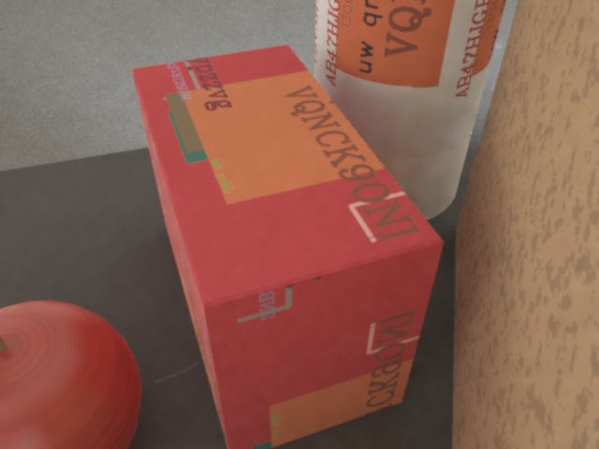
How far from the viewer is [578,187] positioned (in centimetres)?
9.9

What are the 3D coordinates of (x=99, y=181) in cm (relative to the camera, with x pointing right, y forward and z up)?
(-10.4, 28.6, 2.3)

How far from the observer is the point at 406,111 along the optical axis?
22.0 cm

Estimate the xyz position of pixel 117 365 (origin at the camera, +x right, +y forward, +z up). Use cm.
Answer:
(-5.2, 15.8, -4.0)

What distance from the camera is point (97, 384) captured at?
149 mm

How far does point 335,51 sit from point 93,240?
0.453 ft

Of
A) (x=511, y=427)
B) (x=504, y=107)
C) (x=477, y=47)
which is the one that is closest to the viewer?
(x=511, y=427)

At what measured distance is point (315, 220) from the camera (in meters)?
0.145

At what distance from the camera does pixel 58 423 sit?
0.140m

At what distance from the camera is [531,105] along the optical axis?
0.146 meters

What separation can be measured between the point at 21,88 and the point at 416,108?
2.335m

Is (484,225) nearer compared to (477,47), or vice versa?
(484,225)

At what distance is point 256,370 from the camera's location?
5.87 inches

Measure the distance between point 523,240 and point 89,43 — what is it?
268.5cm

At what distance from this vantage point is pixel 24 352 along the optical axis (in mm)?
145

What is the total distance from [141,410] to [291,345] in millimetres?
78

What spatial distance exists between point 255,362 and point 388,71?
4.84 inches

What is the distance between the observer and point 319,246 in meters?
0.138

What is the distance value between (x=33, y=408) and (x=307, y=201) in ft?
0.287

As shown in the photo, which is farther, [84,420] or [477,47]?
[477,47]

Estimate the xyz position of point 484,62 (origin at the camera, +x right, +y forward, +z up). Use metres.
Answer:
(0.074, 0.220, 0.065)

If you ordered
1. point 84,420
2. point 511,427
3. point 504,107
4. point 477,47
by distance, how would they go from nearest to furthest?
1. point 511,427
2. point 84,420
3. point 504,107
4. point 477,47
